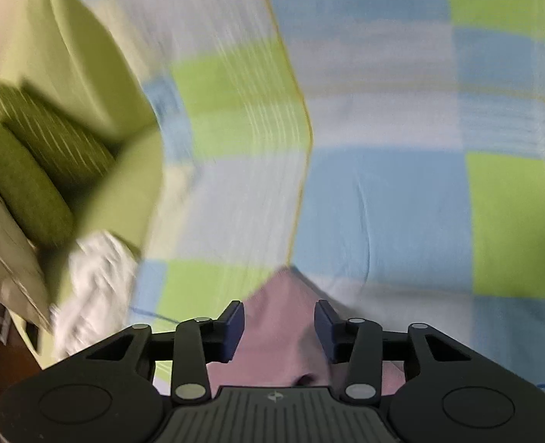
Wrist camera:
| farther item, the spot at column 276, row 116 vs the spot at column 233, row 55 | the spot at column 276, row 116 |
| the spot at column 325, row 161 camera range | 32.0 centimetres |
| the spot at column 242, row 283 distance from viewpoint | 30.0 centimetres |
| closer to camera (the spot at column 356, row 403 vs the spot at column 244, row 46) | the spot at column 356, row 403 |
| lens-to-spot at column 357, row 190 distance | 28.7 centimetres |
| direct distance the spot at column 356, row 403–the spot at column 242, row 283 | 25.3 centimetres |
